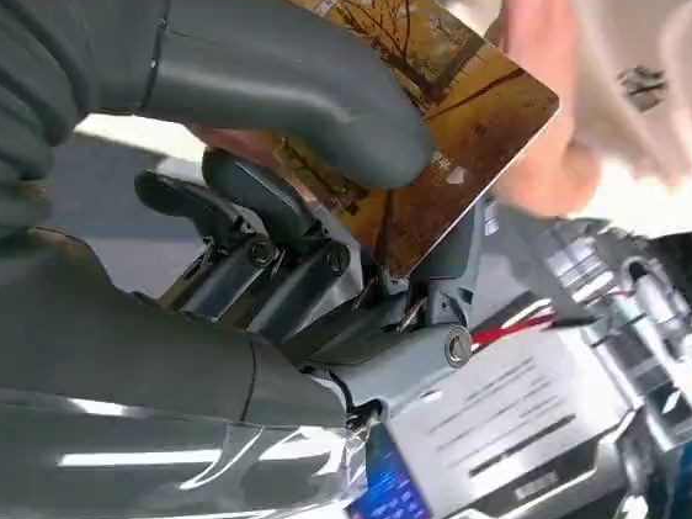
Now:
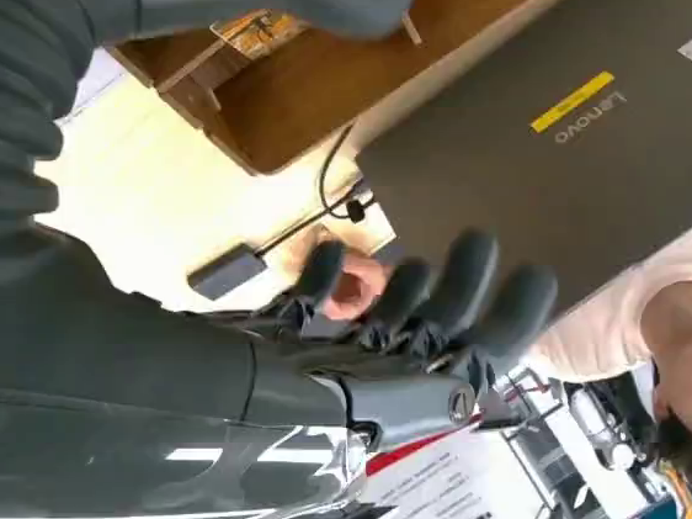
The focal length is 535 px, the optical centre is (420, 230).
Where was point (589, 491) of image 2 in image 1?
[680, 397]
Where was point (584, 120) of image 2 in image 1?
out of view
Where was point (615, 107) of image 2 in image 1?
out of view
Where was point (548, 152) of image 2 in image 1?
out of view
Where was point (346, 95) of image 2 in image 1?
out of view
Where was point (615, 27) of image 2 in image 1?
out of view
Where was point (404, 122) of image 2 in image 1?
out of view
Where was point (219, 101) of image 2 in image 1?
out of view
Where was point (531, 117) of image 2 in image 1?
out of view
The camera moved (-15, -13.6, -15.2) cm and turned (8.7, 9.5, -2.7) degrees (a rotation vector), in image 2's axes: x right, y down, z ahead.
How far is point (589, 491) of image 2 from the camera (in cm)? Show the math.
Match in image 1: (680, 397)
Lens distortion: small
With the camera's turn undone = (680, 397) rotated by (-8.7, -9.5, 2.7) degrees = (580, 488)
Parallax in x = 580 - 589 = -9 px, too small to triangulate
Estimated depth ≈ 565.5 cm
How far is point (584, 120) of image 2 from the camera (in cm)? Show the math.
Match in image 1: out of view, so can't triangulate
Estimated depth ≈ 41.6 cm
